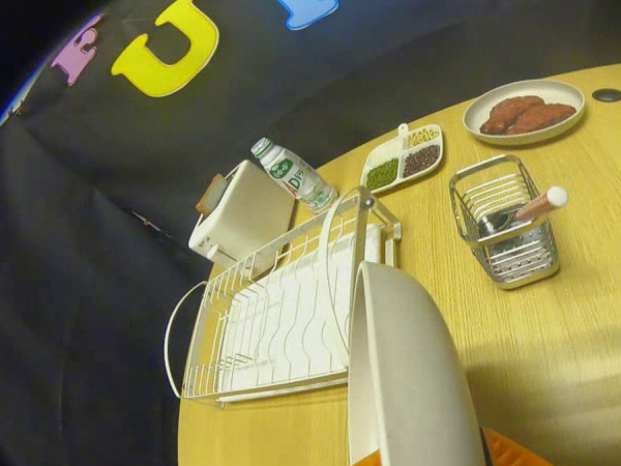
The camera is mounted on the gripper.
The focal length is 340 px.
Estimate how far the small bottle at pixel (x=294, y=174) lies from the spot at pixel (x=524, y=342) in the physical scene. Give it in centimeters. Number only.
46.4
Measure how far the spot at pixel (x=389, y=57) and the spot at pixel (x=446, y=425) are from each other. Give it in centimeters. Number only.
72.7
